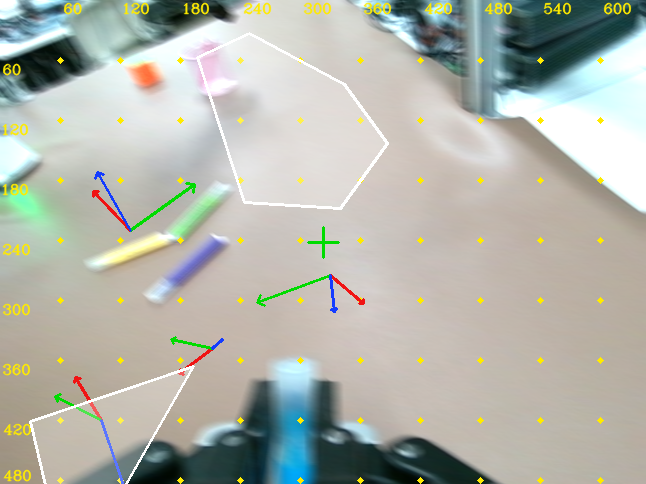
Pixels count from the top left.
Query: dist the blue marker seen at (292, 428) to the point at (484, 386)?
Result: 11.9in
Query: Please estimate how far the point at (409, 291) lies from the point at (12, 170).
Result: 39.9in
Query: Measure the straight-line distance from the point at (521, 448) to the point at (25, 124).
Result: 61.3in
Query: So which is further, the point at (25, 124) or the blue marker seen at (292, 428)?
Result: the point at (25, 124)
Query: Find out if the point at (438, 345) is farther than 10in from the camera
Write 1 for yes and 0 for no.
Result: 1
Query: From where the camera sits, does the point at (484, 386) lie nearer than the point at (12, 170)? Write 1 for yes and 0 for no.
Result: 1
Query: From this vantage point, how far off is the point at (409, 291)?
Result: 19.3in
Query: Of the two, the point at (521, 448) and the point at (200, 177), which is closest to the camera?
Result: the point at (521, 448)
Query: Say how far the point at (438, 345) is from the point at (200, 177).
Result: 21.7in
